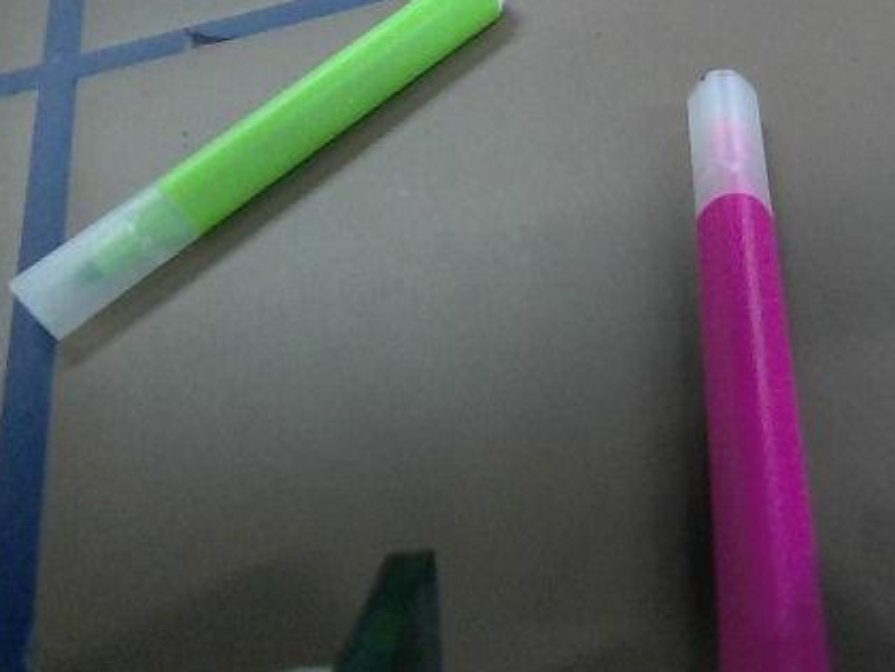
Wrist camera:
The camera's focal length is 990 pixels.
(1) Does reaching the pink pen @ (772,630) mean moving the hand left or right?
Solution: Going by the photo, right.
